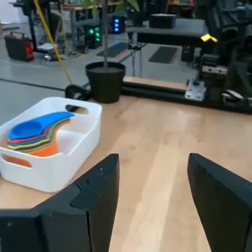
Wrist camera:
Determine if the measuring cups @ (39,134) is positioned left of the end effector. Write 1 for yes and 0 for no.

1

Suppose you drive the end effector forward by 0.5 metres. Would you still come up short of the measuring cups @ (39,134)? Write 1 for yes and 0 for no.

0

